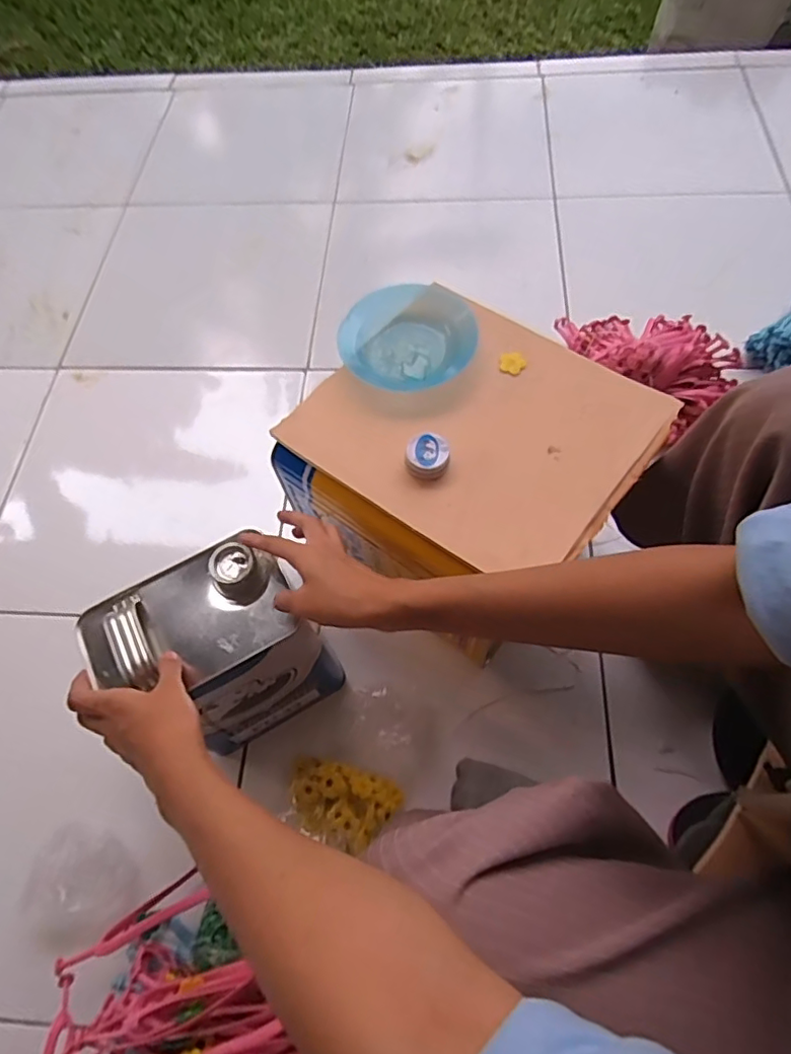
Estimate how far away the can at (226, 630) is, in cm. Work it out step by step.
Opposite edges: (92, 684), (284, 573)
Physical span ≈ 21.2 cm
Apparent span = √((284 - 92)² + (684 - 573)²) = 222 px
Focal length ≈ 580 px
Distance = focal length × physical span / apparent span = 580 × 21.2 / 222 = 55.4 cm
